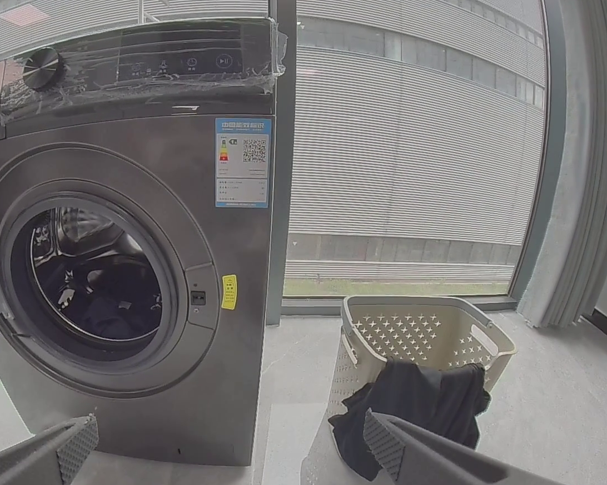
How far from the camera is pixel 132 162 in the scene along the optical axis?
317mm

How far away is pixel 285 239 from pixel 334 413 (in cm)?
61.0

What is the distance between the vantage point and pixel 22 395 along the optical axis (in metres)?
0.379

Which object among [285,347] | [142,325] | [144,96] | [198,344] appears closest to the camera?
[144,96]

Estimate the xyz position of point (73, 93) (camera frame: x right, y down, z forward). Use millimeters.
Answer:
(-264, -195, 260)

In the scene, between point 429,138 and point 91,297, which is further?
point 429,138

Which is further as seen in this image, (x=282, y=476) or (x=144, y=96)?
(x=282, y=476)

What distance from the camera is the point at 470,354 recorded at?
70.2 centimetres

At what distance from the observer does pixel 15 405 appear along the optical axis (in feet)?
1.258

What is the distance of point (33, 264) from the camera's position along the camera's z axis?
385mm

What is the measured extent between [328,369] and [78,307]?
0.791 meters

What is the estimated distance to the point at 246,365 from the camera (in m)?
0.436

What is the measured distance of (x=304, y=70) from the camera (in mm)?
1012

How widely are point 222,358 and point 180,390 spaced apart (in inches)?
4.32

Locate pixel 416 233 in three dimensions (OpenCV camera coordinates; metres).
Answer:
(0.522, -0.047, 1.345)

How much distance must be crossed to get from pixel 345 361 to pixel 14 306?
2.223 ft

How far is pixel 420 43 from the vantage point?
1072 mm

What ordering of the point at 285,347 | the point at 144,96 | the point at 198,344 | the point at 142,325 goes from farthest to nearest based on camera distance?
1. the point at 285,347
2. the point at 142,325
3. the point at 198,344
4. the point at 144,96

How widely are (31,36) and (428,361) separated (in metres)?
1.873

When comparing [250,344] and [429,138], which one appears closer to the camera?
[250,344]

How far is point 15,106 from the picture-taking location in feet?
0.788

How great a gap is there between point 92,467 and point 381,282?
131.7 centimetres

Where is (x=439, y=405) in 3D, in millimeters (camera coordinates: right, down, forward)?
(276, 299, 498)
